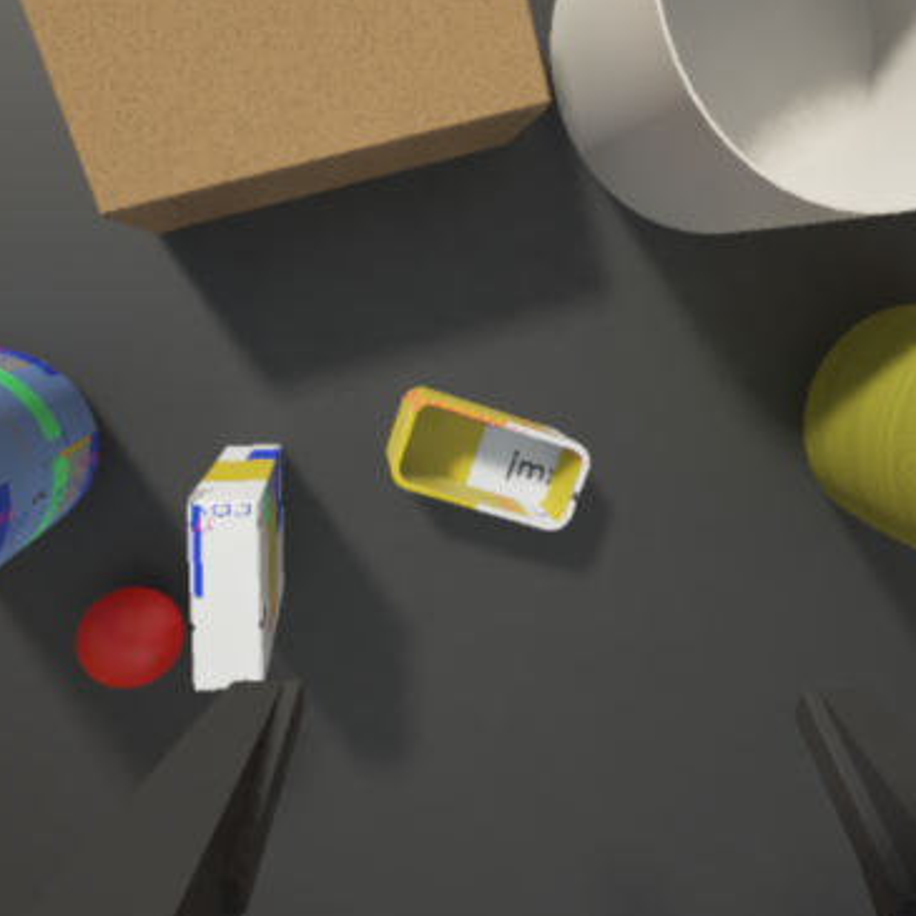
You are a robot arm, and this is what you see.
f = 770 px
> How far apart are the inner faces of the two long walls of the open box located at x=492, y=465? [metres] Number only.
0.03
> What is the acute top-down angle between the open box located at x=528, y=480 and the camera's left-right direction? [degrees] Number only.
19
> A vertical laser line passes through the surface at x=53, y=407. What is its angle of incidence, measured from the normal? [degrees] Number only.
90
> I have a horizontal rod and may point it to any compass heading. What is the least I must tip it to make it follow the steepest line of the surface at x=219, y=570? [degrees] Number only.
0
